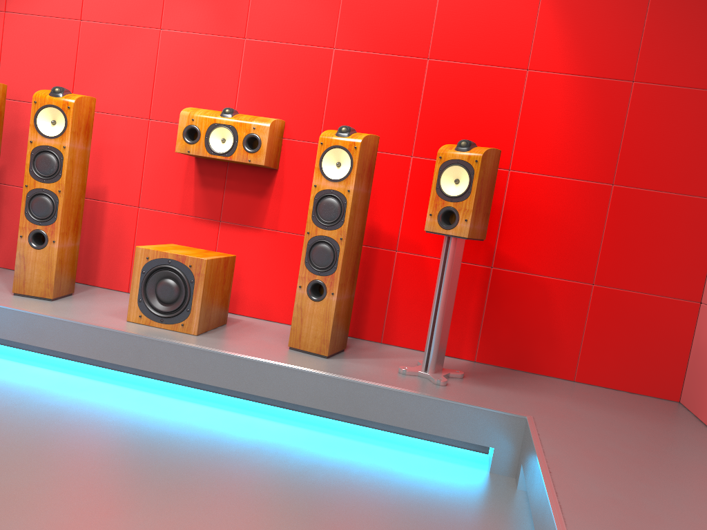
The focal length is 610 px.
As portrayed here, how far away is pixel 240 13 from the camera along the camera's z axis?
10.9ft

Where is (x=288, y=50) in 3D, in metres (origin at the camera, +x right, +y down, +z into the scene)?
(-0.35, -1.14, 3.27)

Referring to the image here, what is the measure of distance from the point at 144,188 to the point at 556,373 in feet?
8.06

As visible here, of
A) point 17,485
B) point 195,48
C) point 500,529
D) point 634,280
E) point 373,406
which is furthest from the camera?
point 195,48

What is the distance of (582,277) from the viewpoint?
10.0 ft

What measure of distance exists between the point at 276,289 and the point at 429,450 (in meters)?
1.28

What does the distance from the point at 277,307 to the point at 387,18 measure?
64.2 inches

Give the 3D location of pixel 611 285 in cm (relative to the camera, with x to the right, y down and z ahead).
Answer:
(128, 10, 303)

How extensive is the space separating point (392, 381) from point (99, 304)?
160cm

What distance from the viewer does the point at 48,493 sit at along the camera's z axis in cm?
177

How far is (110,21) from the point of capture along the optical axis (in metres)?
3.46

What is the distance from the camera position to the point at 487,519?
2.02 meters

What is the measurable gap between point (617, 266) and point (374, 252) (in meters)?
1.21

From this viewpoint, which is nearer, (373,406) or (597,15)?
(373,406)

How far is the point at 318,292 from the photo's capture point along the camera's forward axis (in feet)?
9.39

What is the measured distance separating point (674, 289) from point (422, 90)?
62.6 inches

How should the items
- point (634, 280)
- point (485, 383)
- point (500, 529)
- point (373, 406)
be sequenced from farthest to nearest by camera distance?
point (634, 280), point (485, 383), point (373, 406), point (500, 529)

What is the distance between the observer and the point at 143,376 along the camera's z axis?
291 centimetres

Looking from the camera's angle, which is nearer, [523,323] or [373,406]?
[373,406]

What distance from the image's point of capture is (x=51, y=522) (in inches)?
64.1

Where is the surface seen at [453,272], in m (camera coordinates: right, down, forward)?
(0.44, 0.04, 2.71)

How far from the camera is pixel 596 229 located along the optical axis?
3.03 meters

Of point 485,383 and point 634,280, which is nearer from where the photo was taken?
point 485,383
